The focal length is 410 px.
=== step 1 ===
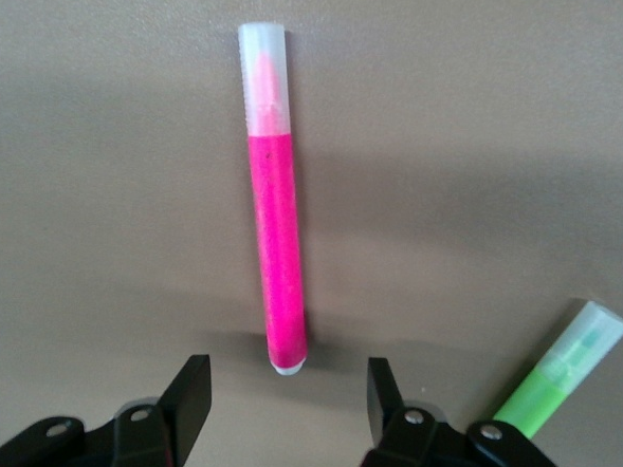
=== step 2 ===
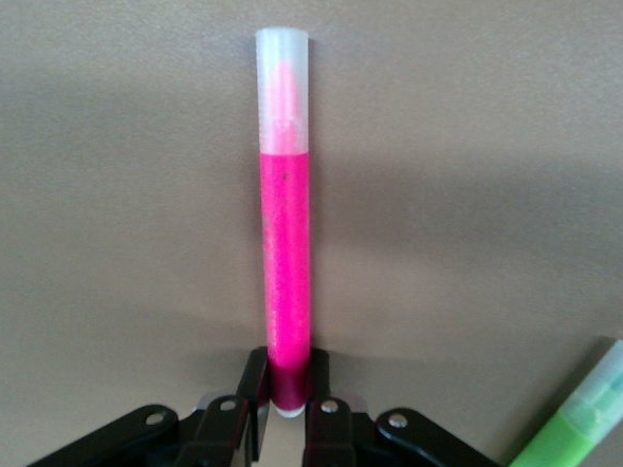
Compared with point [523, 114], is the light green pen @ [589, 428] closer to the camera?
No
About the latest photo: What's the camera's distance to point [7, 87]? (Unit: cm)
About 13.8 centimetres
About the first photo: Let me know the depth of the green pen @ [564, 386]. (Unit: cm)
About 16.0 centimetres
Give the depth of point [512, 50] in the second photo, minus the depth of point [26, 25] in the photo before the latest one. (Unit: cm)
-2.7 centimetres
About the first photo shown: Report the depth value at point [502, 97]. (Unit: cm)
About 13.8 centimetres
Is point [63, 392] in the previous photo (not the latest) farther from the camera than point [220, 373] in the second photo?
Yes
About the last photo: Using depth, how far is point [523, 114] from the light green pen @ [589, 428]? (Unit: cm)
About 11.6 centimetres
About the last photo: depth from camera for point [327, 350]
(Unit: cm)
About 15.6 centimetres
